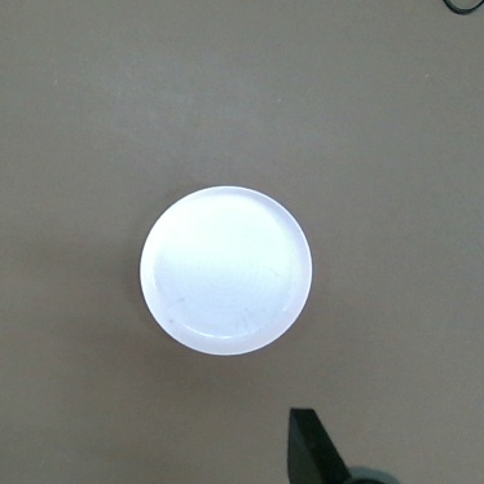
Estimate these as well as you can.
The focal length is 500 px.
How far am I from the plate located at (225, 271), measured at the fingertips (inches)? 15.7 in
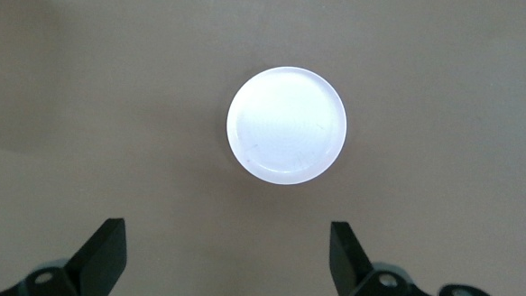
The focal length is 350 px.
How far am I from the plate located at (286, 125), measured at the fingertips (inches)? 15.7 in
